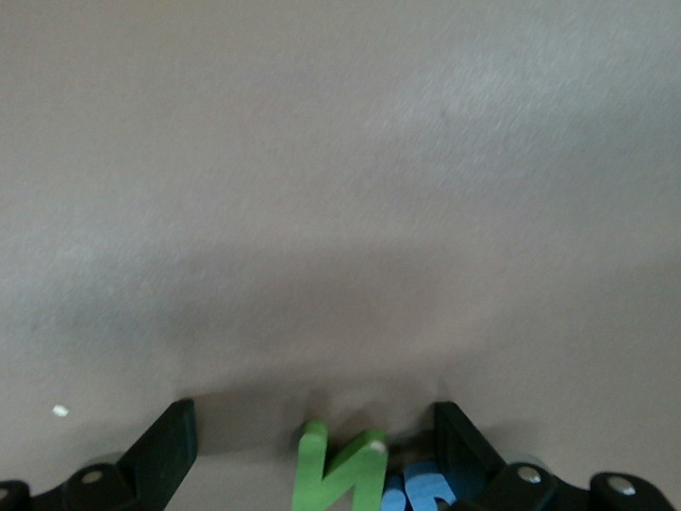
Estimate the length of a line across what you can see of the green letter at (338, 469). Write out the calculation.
Physical span ≈ 2.9 cm
Edge pixels: (297, 465), (384, 475)
Span in the image = √((384 - 297)² + (475 - 465)²) = 88 px
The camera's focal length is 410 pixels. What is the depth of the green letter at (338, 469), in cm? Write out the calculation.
Depth = focal length × physical span / span in the image = 410 × 2.9 / 88 = 13.5 cm
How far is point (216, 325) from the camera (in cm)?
14.1
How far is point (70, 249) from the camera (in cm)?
14.0
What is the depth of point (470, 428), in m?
0.124
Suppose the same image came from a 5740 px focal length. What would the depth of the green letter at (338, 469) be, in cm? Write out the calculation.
Depth = focal length × physical span / span in the image = 5740 × 2.9 / 88 = 189.2 cm
